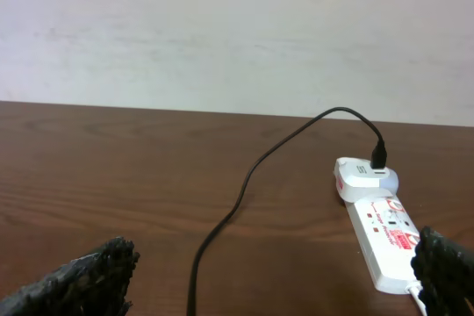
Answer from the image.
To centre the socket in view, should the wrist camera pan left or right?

Right

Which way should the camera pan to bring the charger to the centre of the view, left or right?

Right

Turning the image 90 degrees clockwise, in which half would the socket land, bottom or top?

Bottom

